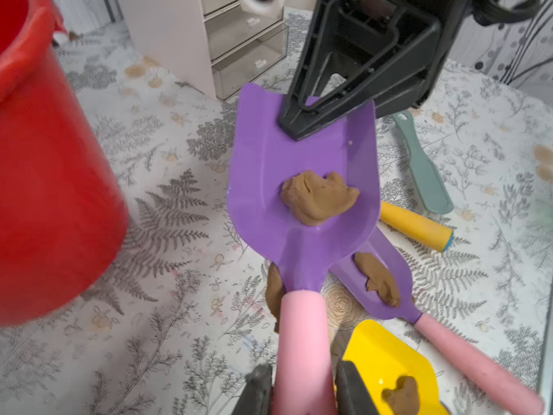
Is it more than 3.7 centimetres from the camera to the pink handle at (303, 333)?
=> Yep
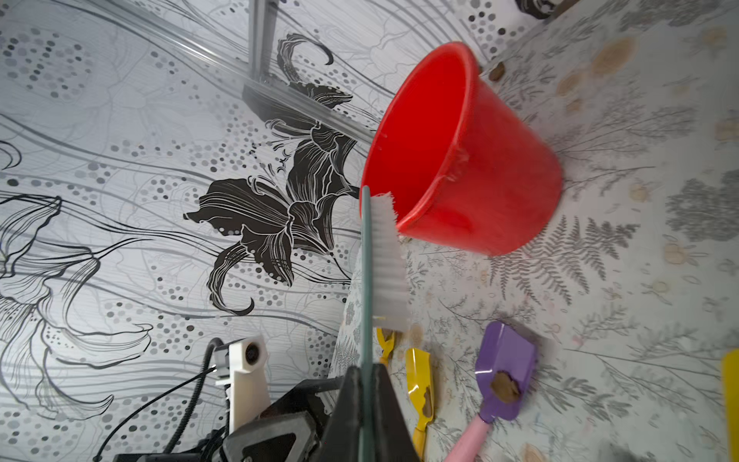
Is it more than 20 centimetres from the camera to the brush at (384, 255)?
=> Nope
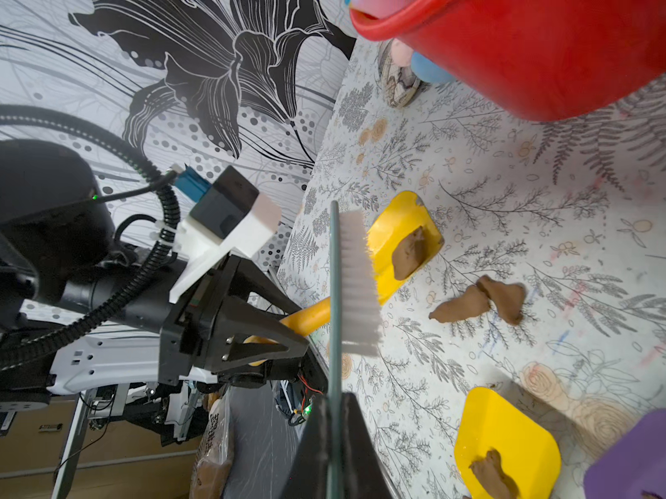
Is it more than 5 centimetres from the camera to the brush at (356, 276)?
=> Yep
